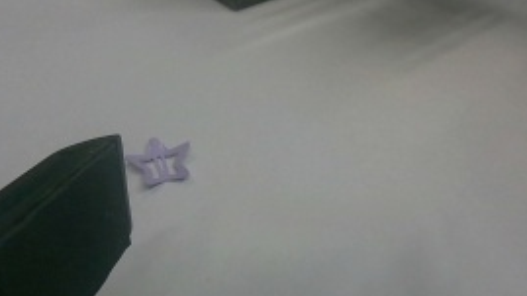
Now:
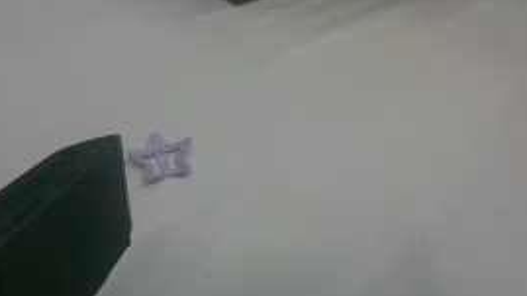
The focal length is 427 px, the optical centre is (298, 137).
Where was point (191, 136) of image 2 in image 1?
[189, 140]
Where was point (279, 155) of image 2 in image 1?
[277, 160]
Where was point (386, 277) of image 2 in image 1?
[384, 281]
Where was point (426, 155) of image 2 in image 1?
[423, 160]
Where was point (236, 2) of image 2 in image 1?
[234, 8]
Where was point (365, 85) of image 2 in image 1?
[362, 90]
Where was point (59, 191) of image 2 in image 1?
on the gripper
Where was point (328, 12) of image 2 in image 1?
[325, 18]
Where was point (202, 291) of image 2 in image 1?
[200, 295]
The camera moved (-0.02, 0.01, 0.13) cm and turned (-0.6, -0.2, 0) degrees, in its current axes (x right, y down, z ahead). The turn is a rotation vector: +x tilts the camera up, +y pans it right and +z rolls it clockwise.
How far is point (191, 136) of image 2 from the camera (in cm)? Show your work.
In image 1: (189, 140)
Lens distortion: small
Without the rotation = (189, 140) rotated by (0.6, 0.2, 0) degrees = (191, 136)
Parallax in x = 191 − 191 = 0 px, too small to triangulate
Depth by eye ≈ 20.4 cm
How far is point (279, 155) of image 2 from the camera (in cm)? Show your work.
In image 1: (277, 160)
Lens distortion: small
Without the rotation = (277, 160) rotated by (0.6, 0.2, 0) degrees = (279, 156)
Parallax in y = 156 − 155 = 1 px, too small to triangulate
Depth by eye ≈ 20.1 cm
